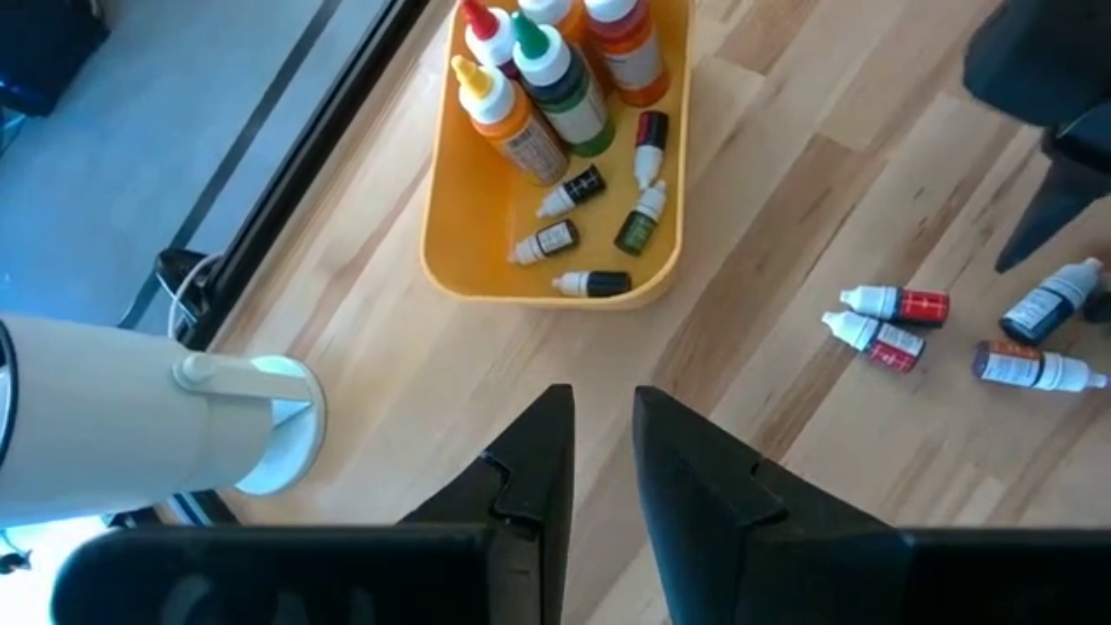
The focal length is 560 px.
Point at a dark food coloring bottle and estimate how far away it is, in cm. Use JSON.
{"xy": [1051, 302], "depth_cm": 26.1}
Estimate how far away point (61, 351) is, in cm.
27.3
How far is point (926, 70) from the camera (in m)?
0.316
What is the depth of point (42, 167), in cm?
212.1
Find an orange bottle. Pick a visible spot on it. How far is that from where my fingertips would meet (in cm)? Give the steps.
Where the fingertips would meet: pixel (611, 415), depth ~ 11.0 cm
Orange bottle: pixel (507, 120), depth ~ 31.0 cm
Ahead = object depth - fingertip depth = 31.0 - 11.0 = 20.0 cm
Right of the fingertips ~ -3.9 cm
Down from the fingertips ~ -12.8 cm
Straight-line distance = sqrt(ahead**2 + right**2 + down**2) = sqrt(20.0**2 + (-3.9)**2 + (-12.8)**2) = 24.1 cm
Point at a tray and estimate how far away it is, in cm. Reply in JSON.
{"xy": [483, 200], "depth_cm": 35.8}
